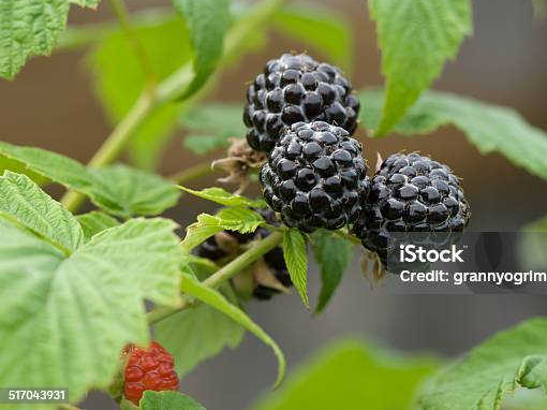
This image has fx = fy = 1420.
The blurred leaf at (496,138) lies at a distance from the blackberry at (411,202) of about 0.060 meters.
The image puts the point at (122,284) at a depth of 0.151 meters.
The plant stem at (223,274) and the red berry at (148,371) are 0.016 meters apart.
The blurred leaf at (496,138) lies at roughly 0.232 meters from the camera.
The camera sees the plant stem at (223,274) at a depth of 0.174 meters.
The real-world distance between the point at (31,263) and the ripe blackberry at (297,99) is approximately 0.046 meters.
